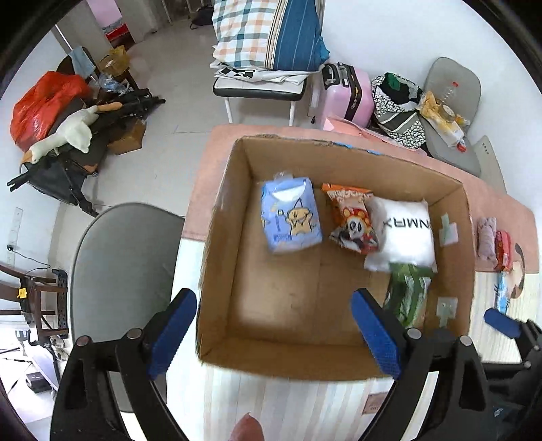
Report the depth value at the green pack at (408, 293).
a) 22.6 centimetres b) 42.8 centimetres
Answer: a) 22.6 centimetres
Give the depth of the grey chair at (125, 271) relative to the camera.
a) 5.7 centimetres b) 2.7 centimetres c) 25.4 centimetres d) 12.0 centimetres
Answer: c) 25.4 centimetres
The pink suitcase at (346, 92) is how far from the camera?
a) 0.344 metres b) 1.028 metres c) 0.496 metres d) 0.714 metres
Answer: d) 0.714 metres
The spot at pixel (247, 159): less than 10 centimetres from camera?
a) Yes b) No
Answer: b) No
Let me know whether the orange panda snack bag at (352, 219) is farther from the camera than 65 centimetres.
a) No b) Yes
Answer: a) No
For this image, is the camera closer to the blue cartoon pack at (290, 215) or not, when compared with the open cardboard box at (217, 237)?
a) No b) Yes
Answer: a) No
